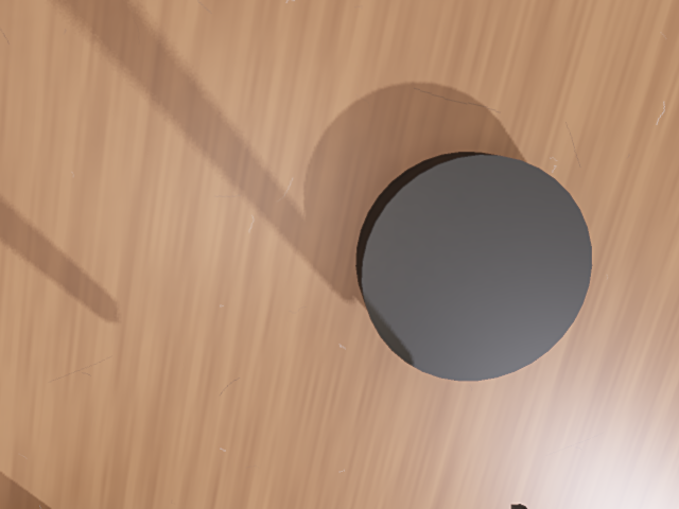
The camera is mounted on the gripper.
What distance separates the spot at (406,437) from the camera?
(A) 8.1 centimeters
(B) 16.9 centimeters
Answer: (B) 16.9 centimeters
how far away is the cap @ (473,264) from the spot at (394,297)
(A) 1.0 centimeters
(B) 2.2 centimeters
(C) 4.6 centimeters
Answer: (B) 2.2 centimeters
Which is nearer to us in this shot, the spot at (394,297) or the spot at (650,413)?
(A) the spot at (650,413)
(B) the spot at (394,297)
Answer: (B) the spot at (394,297)
